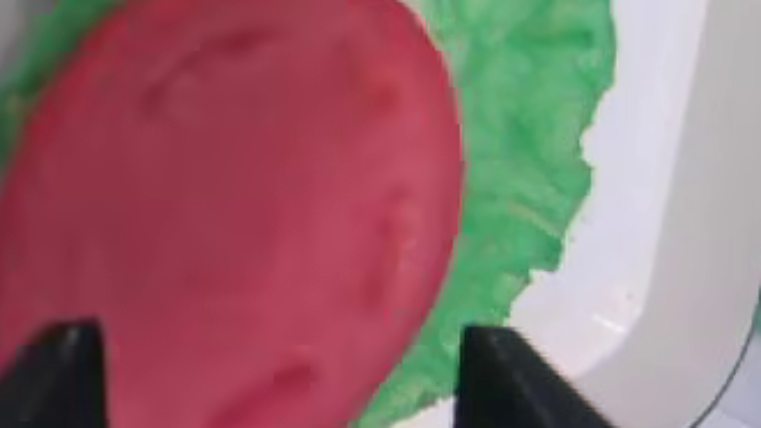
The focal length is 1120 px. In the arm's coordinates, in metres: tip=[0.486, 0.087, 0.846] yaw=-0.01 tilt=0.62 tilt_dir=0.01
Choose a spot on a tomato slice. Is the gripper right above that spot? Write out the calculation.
Tomato slice: at (228, 228)
Where the gripper would land: (157, 272)
Offset right in the picture ~ 0.009 m
Offset up in the picture ~ 0.004 m
Picture right, in the arm's axes = (cos(yaw), sin(yaw)) = (cos(-0.01), sin(-0.01)) = (1.000, -0.010)
Picture up, in the arm's axes = (-sin(yaw), cos(yaw)) = (0.010, 1.000)
Move = offset right * picture right + offset up * picture up = 0.009 * (1.000, -0.010) + 0.004 * (0.010, 1.000) = (0.009, 0.004) m
New position = tip + move = (0.486, 0.087) + (0.009, 0.004) = (0.495, 0.091) m
Distance to move = sqrt(0.009**2 + 0.004**2) = 0.010 m
Lined up (within 0.02 m)? 0.010 < 0.02, so yes
